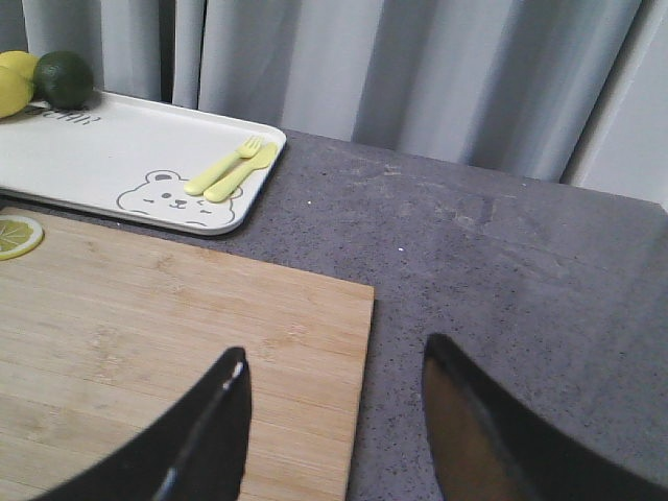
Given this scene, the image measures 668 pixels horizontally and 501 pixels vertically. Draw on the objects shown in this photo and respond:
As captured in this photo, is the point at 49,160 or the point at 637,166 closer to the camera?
the point at 49,160

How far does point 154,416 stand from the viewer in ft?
0.998

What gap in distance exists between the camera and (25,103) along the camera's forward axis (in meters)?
0.618

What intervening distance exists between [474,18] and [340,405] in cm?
53.2

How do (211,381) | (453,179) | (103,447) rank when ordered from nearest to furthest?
(211,381) < (103,447) < (453,179)

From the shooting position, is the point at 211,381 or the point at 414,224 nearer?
the point at 211,381

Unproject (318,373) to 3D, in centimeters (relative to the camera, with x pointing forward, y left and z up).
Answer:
(34.8, 0.8, -9.1)

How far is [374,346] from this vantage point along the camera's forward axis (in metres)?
0.399

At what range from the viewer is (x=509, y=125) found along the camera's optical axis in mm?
729

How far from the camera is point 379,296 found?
0.451 metres

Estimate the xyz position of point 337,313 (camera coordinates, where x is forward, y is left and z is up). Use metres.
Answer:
(0.399, -0.005, -0.058)

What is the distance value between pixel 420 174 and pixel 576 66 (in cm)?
24.4

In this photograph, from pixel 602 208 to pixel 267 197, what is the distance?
43.6cm

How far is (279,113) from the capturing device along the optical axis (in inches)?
30.33

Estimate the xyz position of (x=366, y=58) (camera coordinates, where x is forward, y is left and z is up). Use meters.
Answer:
(0.673, -0.047, 0.234)

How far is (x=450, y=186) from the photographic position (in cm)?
65.9

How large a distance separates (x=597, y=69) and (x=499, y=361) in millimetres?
456

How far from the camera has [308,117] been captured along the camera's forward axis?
0.754 meters

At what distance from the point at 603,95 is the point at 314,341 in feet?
1.840

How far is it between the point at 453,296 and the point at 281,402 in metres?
0.210

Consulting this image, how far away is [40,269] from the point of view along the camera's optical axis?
1.281 ft

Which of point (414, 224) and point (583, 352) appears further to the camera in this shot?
point (414, 224)

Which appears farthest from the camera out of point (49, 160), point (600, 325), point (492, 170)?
point (492, 170)
